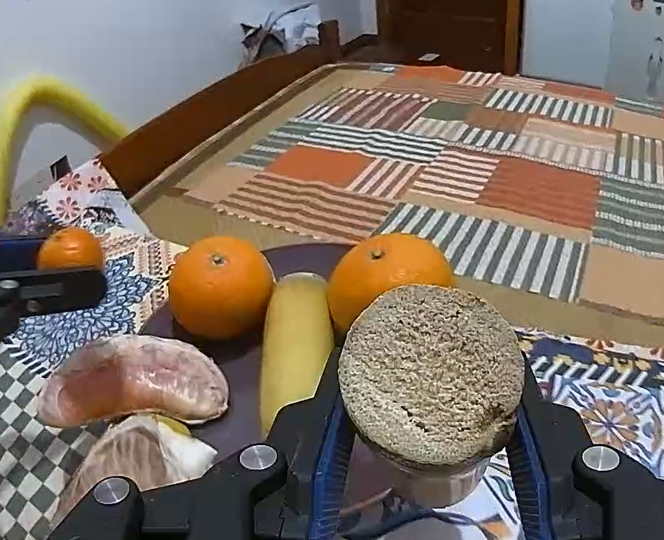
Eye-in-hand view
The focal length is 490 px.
Prompt: What is the depth value of point column 415, row 161? Tell me briefly.
Response: I'd say 32.7 in.

Prompt: how far away is point column 418, row 61 from the camera in this shot
Tell me briefly.
Response: I'd estimate 98.9 in.

Prompt: How far from the camera would you say point column 403, row 266 is? Tell me briefly.
Response: I'd say 9.4 in.

